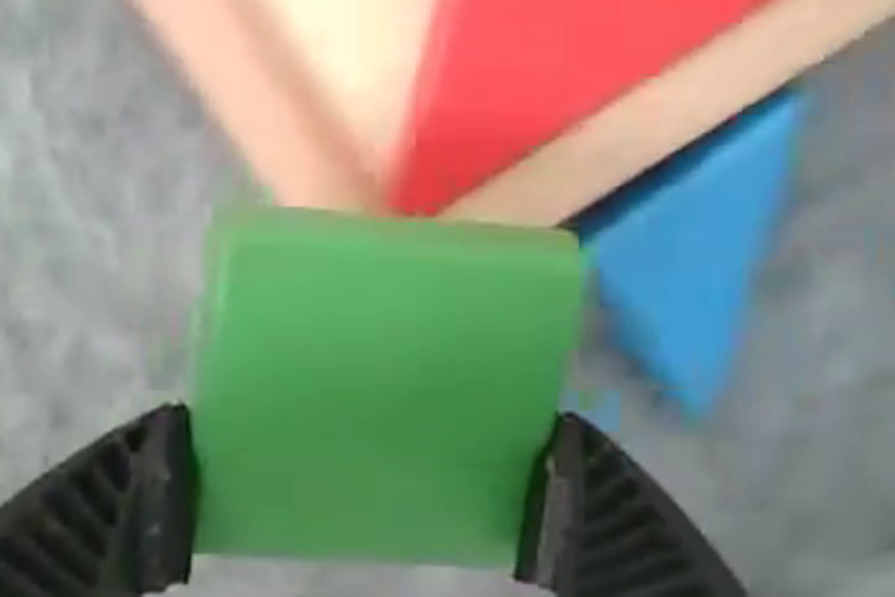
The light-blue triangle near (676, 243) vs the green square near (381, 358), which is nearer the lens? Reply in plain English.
Out of the light-blue triangle near (676, 243) and the green square near (381, 358), closest to the camera is the green square.
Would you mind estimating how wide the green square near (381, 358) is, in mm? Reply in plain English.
From the image, the width of the green square near (381, 358) is estimated at 39 mm.
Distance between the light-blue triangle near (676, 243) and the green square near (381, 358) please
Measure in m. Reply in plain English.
From the light-blue triangle near (676, 243) to the green square near (381, 358) it is 0.056 m.
